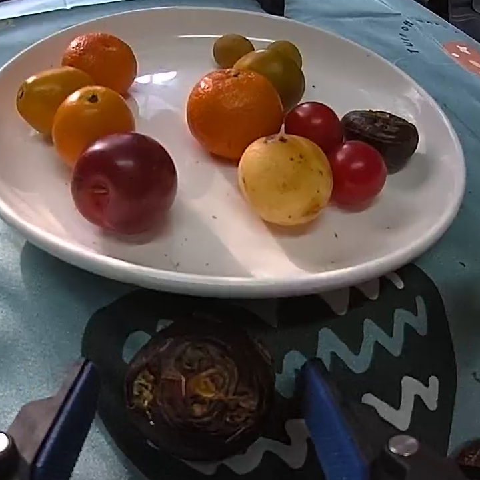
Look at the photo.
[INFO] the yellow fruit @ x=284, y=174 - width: 4 cm
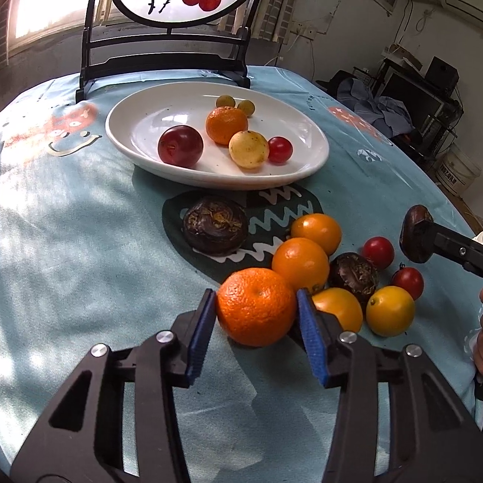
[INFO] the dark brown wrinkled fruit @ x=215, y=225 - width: 4 cm
